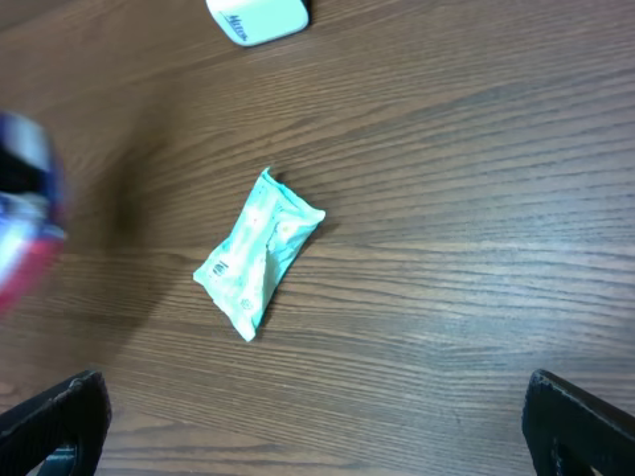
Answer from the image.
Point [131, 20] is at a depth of 54.8 centimetres.
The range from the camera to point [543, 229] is 29.2 centimetres.
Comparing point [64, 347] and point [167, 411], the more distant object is point [64, 347].
